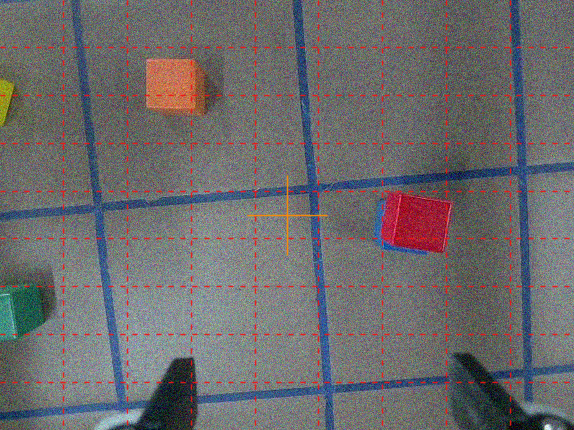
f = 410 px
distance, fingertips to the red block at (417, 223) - 24.9 centimetres
